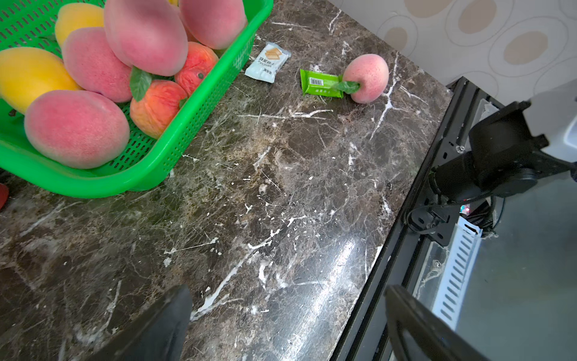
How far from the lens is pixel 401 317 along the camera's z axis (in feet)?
0.269

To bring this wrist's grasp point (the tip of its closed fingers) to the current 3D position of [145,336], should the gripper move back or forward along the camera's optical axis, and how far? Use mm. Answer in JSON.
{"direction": "back", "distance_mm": 30}

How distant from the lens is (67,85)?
235 millimetres

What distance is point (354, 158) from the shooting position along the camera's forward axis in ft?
1.150

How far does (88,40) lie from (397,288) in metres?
0.345

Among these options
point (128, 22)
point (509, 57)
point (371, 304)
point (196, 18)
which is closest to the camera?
point (128, 22)

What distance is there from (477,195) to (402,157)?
118 mm

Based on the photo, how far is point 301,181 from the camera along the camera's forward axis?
31.6 cm

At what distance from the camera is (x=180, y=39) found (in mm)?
219

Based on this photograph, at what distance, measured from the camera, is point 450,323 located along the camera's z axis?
279 mm

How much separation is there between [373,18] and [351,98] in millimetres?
297

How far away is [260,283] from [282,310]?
0.040 m

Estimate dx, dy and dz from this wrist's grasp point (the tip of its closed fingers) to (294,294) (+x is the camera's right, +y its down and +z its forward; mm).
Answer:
(11, 87, 163)

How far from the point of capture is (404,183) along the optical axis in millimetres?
353

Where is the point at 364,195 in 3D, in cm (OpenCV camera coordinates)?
(12.8, 2.5, 33.0)

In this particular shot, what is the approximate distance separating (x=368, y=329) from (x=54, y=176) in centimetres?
36.2

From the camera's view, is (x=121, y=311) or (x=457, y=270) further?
(x=457, y=270)

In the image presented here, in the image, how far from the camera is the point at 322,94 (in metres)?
0.383

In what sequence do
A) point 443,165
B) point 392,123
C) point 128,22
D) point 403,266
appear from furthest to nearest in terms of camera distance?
point 392,123, point 443,165, point 403,266, point 128,22

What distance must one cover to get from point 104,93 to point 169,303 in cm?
26.5

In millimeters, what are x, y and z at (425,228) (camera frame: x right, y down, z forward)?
(217, 72, 317)

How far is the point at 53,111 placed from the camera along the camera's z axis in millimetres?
193

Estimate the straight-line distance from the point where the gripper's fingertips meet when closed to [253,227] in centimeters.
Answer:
18.9

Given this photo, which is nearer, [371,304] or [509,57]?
[371,304]

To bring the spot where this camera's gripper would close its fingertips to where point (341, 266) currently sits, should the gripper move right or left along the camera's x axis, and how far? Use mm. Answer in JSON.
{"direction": "right", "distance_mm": 76}

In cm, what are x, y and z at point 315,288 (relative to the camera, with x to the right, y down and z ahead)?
(3.8, 13.4, 26.6)

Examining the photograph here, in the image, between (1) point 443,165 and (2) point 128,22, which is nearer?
(2) point 128,22
